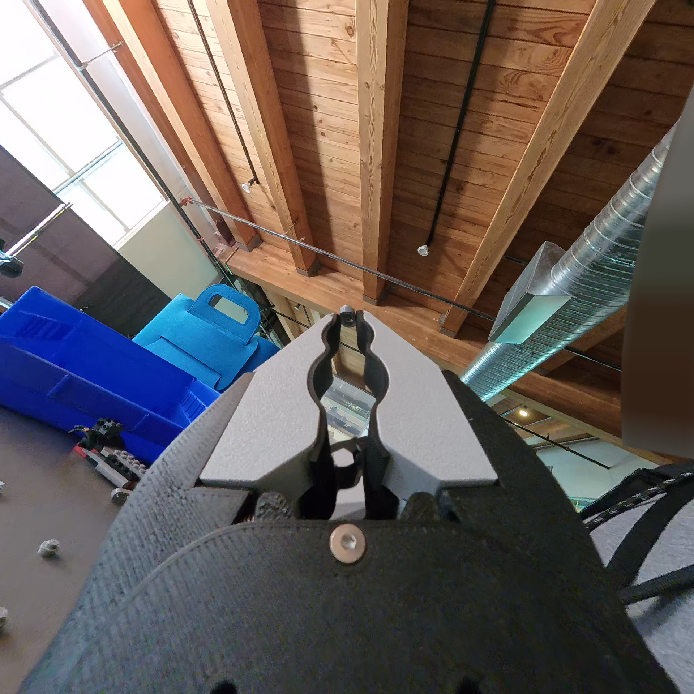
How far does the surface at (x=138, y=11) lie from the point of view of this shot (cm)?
about 255.6 centimetres
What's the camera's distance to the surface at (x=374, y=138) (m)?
about 2.316 metres
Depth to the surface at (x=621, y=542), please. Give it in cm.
about 19.0 centimetres
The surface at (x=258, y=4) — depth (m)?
about 2.224 metres
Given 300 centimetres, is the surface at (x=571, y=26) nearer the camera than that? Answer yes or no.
yes
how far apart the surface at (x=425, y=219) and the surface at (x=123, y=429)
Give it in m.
about 3.315 metres
